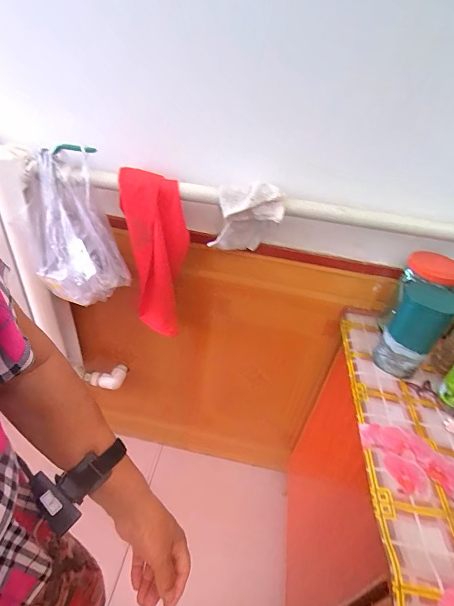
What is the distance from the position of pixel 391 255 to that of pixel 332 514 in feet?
2.791

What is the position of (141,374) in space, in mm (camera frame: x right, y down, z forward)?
(-269, 224, 1040)

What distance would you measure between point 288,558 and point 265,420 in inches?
17.58

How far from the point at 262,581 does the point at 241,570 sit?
7.9cm

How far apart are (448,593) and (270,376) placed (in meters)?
0.633

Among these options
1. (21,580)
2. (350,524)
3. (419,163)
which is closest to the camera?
(21,580)

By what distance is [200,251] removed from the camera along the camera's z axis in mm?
754

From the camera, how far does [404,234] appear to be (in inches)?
24.17

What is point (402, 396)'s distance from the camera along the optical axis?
57.1 cm

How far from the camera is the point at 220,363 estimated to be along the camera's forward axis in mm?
954

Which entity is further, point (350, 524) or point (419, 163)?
point (350, 524)

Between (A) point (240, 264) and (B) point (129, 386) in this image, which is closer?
(A) point (240, 264)

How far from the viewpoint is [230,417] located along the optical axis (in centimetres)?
110.9

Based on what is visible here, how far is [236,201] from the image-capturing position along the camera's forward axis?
608 millimetres

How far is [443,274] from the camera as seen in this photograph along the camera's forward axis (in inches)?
23.44

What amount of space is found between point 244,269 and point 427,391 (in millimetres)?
424

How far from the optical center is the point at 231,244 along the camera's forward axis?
684mm

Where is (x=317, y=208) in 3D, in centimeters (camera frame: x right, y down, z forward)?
(16.2, -17.0, 59.4)

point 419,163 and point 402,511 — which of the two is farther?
point 419,163

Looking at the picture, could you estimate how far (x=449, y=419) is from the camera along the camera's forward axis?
537 mm

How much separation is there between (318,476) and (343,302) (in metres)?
0.659

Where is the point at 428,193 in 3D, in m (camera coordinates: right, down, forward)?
(0.477, -0.260, 0.783)

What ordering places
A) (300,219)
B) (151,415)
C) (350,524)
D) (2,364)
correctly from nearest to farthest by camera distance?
1. (2,364)
2. (300,219)
3. (350,524)
4. (151,415)
